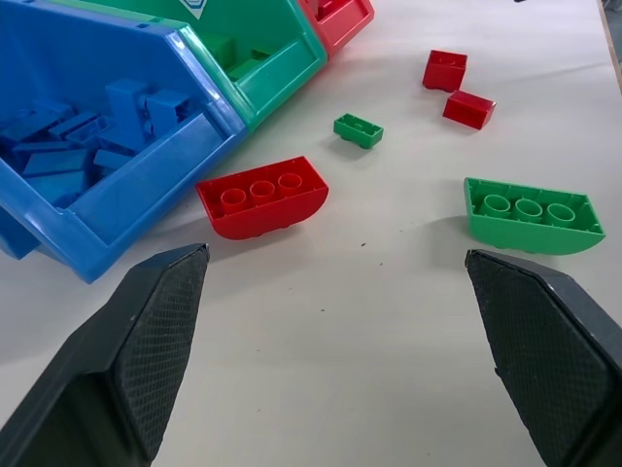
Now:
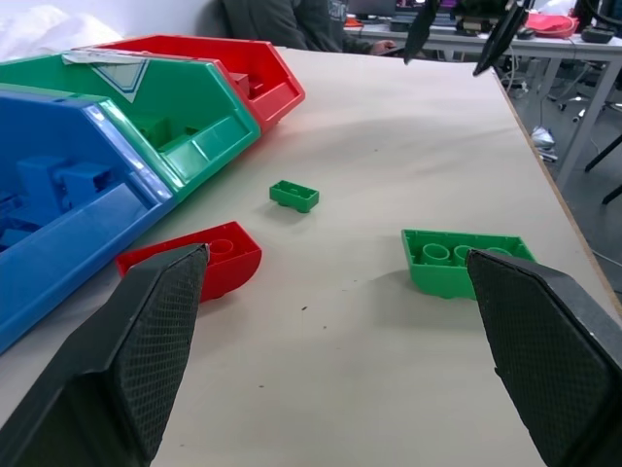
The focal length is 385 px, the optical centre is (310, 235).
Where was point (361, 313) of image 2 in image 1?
[416, 255]
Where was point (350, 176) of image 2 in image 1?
[415, 111]
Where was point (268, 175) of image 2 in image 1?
[333, 105]
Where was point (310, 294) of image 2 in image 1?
[370, 232]
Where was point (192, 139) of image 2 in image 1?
[263, 67]
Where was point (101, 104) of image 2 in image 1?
[181, 31]
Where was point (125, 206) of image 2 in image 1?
[204, 136]
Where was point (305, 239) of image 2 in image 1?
[367, 177]
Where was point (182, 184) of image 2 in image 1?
[253, 114]
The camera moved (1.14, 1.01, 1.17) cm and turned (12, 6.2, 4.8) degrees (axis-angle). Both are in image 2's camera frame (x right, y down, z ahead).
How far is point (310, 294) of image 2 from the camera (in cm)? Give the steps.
In image 1: (370, 232)
Lens distortion: small
Without the rotation = (370, 232) rotated by (-12, -6.2, -4.8) degrees = (331, 310)
Shift in x = 331 - 310 = 21 px
Pixels from centre = 331 - 310 = 21 px
Depth = (focal length * move right - pixels from centre * move ahead) / shift = (385 * 1.14 - 21 * 1.17) / 21 = (438.9 - 24.57) / 21 = 414.33 / 21 = 19.7 cm
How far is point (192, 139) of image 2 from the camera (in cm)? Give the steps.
In image 1: (263, 67)
Lens distortion: small
Without the rotation = (263, 67) rotated by (-12, -6.2, -4.8) degrees = (214, 160)
Shift in x = 214 - 192 = 22 px
Pixels from centre = 214 - 310 = -96 px
Depth = (focal length * move right - pixels from centre * move ahead) / shift = (385 * 1.14 - (-96) * 1.17) / 22 = (438.9 - (-112.32)) / 22 = 551.22 / 22 = 25.1 cm
